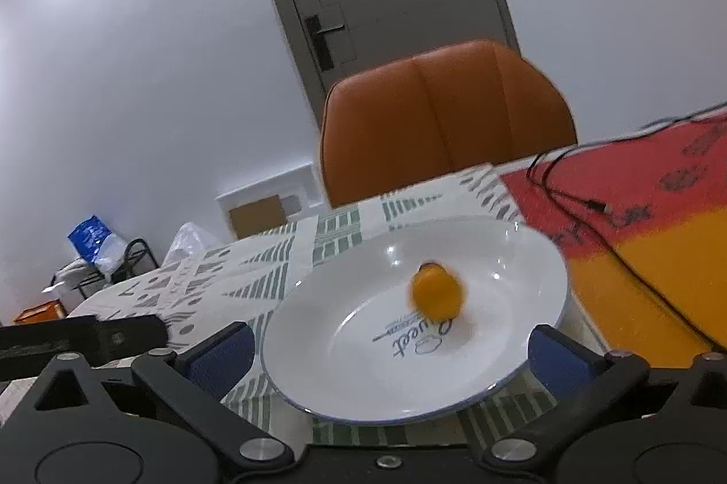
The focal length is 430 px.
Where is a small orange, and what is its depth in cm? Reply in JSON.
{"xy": [435, 291], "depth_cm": 27.7}
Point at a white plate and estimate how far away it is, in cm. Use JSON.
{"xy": [346, 348], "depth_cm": 29.6}
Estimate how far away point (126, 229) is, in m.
1.827
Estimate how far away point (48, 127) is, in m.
1.595
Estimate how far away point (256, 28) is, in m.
1.543
